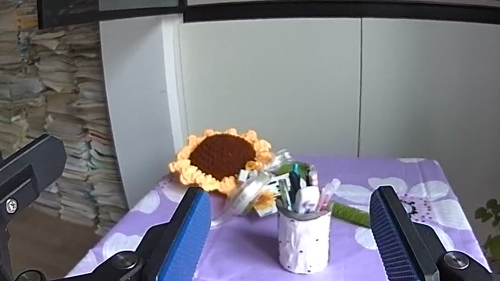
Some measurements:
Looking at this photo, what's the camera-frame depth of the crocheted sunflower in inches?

24.9 inches

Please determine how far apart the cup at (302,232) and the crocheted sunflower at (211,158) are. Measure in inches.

11.3 inches

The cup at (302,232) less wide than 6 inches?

yes

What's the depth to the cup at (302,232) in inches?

15.8 inches

